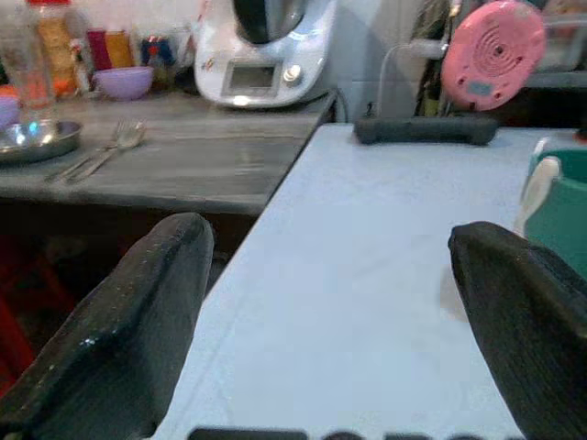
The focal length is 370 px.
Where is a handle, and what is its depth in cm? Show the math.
Pixel: (475, 130)
Edge pixels: (355, 131), (496, 131)
Size in the image = 496 - 355 = 141 px
Real size ≈ 19.9 cm
Depth = focal length · real size / size in the image = 370 · 19.9 / 141 = 52.2 cm
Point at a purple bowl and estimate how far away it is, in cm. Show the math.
Pixel: (129, 82)
Edge pixels: (98, 86), (152, 82)
Size in the image = √((152 - 98)² + (86 - 82)²) = 54 px
Real size ≈ 12.7 cm
Depth = focal length · real size / size in the image = 370 · 12.7 / 54 = 87.0 cm
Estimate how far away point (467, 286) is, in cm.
9.3
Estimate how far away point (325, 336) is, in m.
0.225
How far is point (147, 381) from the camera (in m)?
0.064
